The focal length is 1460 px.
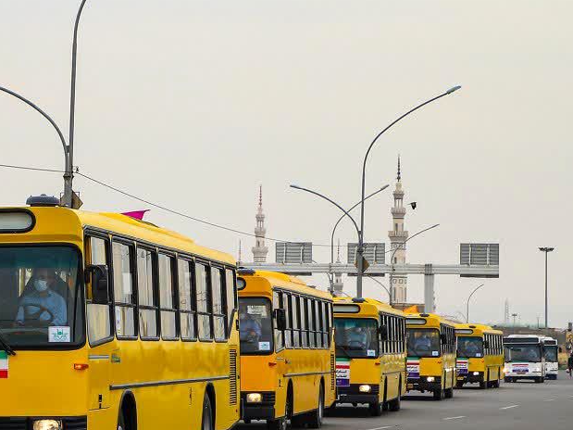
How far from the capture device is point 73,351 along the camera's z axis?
13287 mm

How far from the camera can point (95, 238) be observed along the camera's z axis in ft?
46.4

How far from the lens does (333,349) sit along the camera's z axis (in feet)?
106

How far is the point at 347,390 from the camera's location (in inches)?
1420

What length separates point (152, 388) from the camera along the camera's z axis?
622 inches

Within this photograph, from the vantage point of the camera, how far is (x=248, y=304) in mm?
26137

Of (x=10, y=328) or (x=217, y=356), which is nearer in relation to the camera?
(x=10, y=328)

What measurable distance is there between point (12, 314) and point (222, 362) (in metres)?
6.55

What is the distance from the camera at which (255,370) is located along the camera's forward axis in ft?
84.2

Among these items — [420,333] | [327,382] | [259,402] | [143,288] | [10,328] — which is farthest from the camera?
[420,333]

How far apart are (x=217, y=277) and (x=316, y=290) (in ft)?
37.5

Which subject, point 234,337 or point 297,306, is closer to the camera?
point 234,337

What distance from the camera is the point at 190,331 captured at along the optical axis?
17758mm

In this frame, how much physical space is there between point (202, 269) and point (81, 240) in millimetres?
5139

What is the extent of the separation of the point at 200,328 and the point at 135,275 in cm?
309

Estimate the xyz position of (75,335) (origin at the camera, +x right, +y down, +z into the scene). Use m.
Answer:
(-1.93, 1.10, 13.32)

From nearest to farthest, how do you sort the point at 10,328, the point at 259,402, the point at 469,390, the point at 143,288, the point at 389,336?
the point at 10,328 < the point at 143,288 < the point at 259,402 < the point at 389,336 < the point at 469,390

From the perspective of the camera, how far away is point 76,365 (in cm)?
1327

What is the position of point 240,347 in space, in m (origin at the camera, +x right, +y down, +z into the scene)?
(-0.74, 2.11, 23.17)

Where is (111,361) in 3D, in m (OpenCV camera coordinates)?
(-1.70, 1.43, 14.15)

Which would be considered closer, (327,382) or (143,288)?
(143,288)

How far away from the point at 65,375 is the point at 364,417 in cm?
2282

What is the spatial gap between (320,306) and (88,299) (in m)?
17.5
